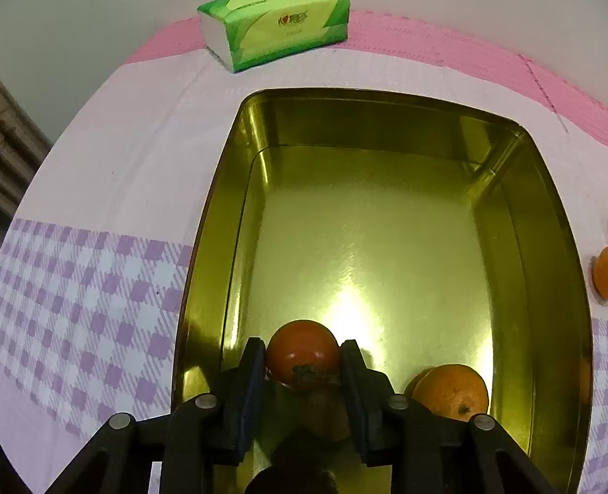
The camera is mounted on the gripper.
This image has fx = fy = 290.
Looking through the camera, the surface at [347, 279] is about 14.6 cm away.
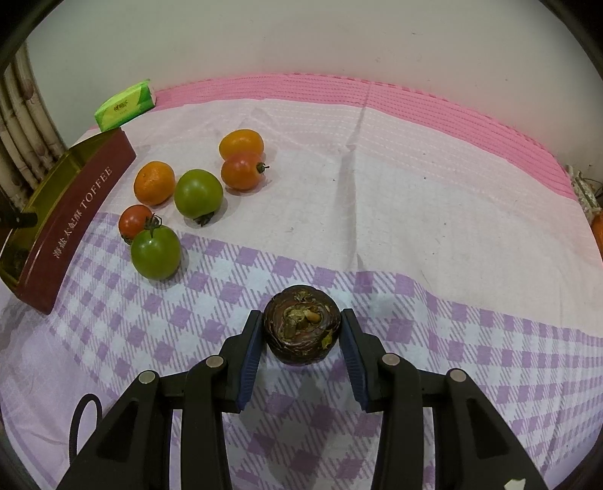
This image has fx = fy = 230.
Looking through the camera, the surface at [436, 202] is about 17.4 cm away.
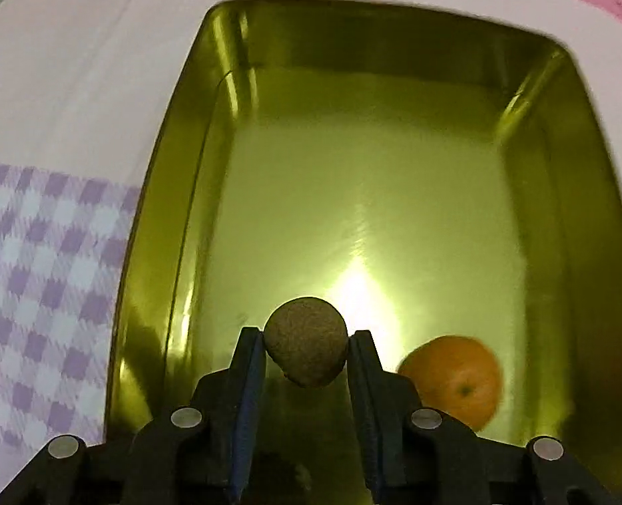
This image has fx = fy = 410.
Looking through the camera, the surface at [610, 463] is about 10.8 cm away.
